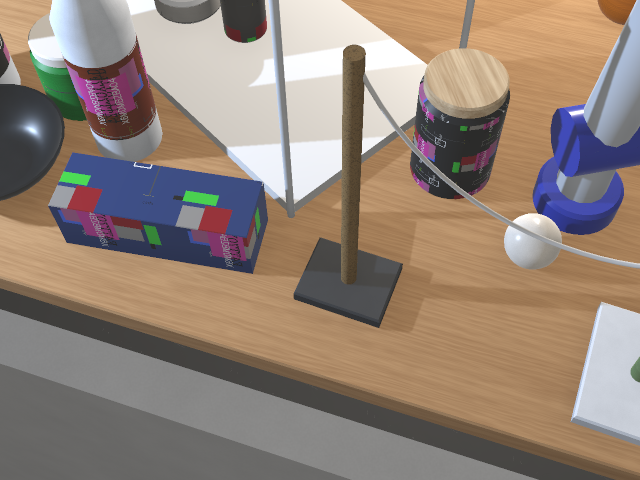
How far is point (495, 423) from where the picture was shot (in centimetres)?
77.1

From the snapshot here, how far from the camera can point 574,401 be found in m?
0.78

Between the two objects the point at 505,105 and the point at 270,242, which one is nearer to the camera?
the point at 505,105

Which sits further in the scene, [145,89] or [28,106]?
[28,106]

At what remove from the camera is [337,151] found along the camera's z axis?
36.48 inches

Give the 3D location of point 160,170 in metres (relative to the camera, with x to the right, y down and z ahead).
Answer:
(-0.162, -0.071, 0.848)

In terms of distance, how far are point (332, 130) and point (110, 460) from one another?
615mm

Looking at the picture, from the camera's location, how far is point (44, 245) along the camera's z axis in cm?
88.4

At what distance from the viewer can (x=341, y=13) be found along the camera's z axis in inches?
41.15

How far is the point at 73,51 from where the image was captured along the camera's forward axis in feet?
2.63

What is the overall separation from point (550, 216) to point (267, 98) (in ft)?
1.14

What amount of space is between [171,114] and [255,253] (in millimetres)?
230

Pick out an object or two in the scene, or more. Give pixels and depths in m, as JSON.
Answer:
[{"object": "jar", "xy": [459, 121], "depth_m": 0.799}]

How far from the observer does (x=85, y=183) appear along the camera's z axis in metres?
0.84

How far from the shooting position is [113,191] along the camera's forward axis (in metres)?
0.83

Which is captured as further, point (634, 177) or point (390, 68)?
point (390, 68)

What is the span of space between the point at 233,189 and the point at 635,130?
38.5cm

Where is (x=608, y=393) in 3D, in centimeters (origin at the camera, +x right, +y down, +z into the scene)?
(26.6, 14.1, 76.9)
